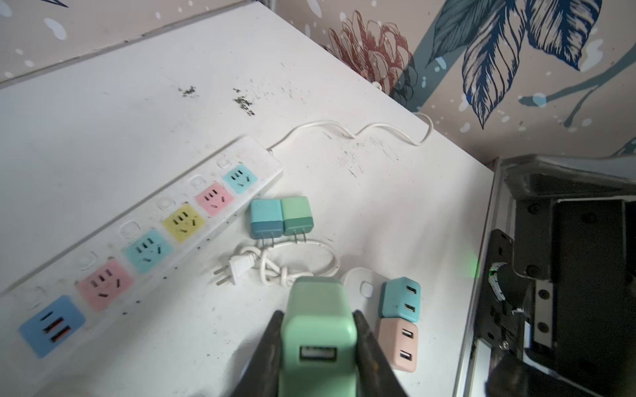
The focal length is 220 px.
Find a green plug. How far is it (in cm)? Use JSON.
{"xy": [319, 334], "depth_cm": 7.1}
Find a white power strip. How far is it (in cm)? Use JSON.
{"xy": [74, 298], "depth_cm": 20.5}
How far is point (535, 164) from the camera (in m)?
0.10
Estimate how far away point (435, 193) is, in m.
0.43
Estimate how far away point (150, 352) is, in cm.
22.4
